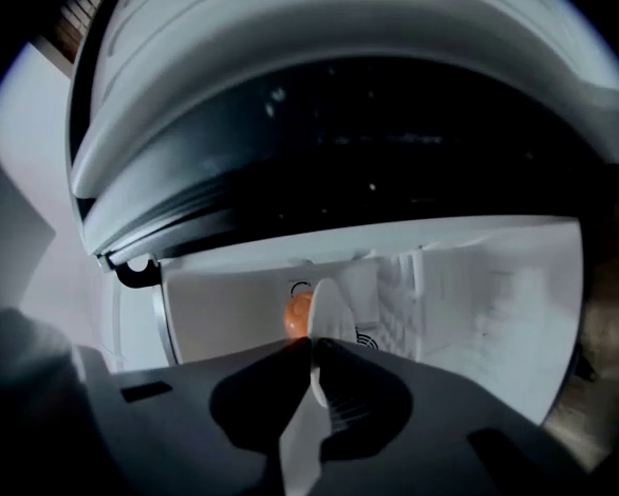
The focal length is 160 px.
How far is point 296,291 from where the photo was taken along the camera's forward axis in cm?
29.5

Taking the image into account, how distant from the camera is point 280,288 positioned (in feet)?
0.98

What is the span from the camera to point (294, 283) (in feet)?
0.97

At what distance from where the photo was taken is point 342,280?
282 millimetres

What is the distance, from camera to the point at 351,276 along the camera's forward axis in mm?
280

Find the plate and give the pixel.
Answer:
(327, 308)

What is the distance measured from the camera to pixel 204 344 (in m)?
0.15

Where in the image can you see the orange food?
(297, 315)
